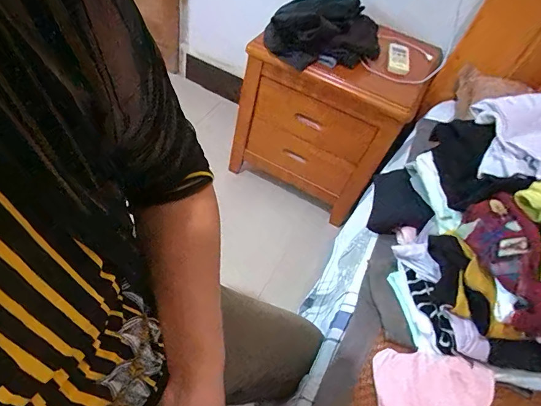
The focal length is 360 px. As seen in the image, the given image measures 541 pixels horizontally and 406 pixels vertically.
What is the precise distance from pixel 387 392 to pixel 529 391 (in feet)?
0.712

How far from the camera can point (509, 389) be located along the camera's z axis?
551 mm

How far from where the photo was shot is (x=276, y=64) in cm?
110.4

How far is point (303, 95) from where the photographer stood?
3.614 ft

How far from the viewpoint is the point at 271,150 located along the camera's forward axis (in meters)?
1.272

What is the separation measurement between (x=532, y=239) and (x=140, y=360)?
0.461 metres

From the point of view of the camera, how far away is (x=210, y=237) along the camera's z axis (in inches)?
14.00

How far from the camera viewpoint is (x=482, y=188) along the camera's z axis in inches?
21.39

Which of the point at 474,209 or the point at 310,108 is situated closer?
the point at 474,209

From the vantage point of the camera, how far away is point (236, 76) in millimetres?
1548

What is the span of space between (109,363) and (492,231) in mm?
455

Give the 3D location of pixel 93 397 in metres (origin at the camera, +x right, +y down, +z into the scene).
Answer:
(-0.134, 0.147, 0.247)

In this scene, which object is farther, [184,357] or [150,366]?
[150,366]

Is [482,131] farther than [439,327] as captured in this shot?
Yes

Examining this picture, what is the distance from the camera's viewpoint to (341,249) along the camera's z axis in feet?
3.246

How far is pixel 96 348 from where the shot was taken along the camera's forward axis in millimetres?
251

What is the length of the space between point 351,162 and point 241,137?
0.406 meters

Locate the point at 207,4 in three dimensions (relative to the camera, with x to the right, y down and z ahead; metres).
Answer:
(-0.269, -0.804, 1.532)

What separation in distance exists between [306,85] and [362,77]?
0.159 m

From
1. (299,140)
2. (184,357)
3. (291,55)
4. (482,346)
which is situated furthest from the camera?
(299,140)

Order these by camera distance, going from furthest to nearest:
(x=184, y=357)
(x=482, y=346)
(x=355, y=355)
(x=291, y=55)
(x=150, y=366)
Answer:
(x=291, y=55)
(x=355, y=355)
(x=482, y=346)
(x=150, y=366)
(x=184, y=357)

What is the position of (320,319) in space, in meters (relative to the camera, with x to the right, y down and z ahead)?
(0.106, 0.256, 0.790)

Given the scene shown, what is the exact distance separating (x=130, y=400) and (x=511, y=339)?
446 mm
